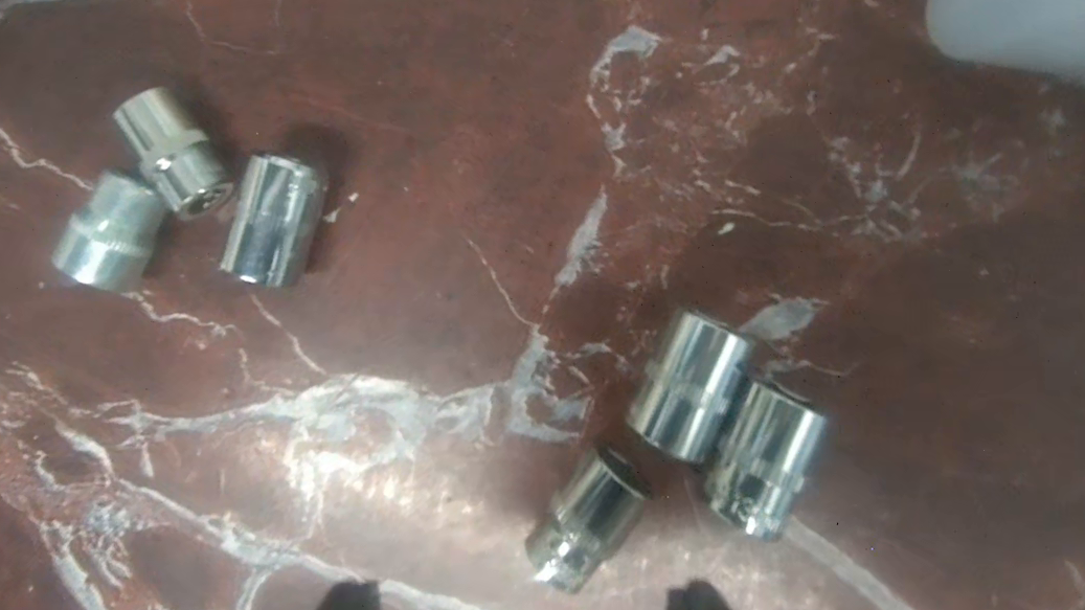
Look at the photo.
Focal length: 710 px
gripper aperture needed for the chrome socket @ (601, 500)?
15 mm
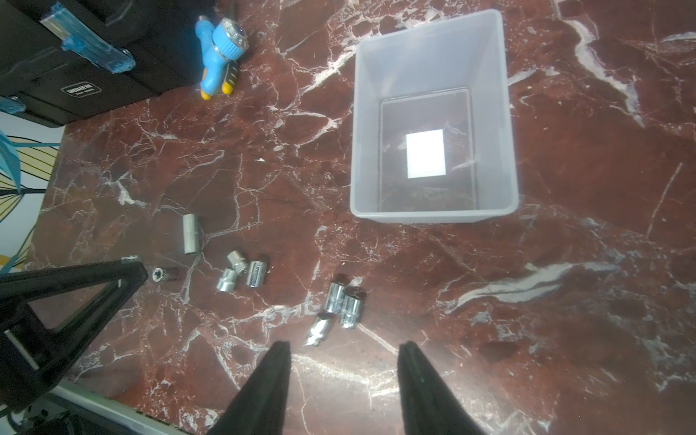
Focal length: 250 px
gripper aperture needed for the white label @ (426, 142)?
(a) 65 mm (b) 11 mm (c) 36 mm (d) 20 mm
c
